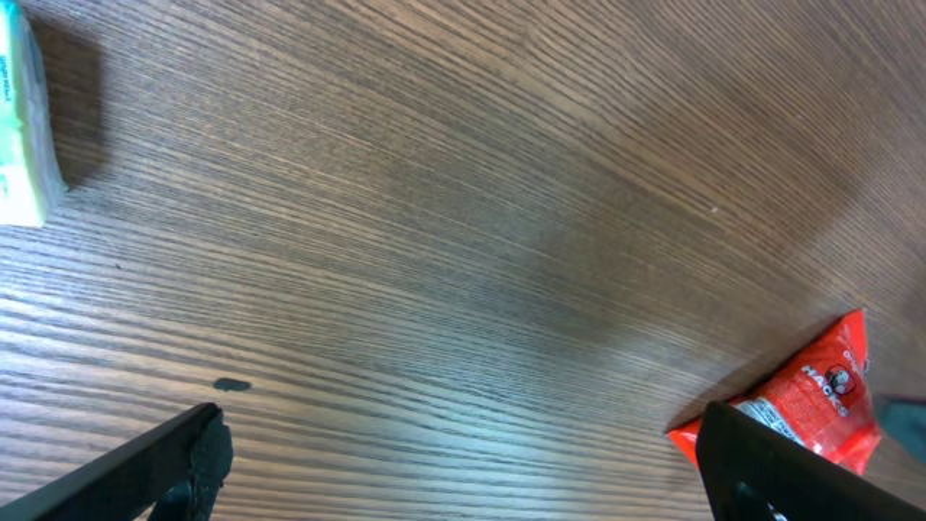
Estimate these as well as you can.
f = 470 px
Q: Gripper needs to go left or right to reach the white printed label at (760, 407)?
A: Right.
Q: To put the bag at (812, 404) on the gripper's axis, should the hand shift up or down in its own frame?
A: Down.
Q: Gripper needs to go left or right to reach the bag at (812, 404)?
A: Right.
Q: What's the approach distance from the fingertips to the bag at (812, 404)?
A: 14.8 centimetres.
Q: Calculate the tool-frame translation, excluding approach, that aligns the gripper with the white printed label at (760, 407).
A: Right by 18.4 centimetres / down by 13.5 centimetres.
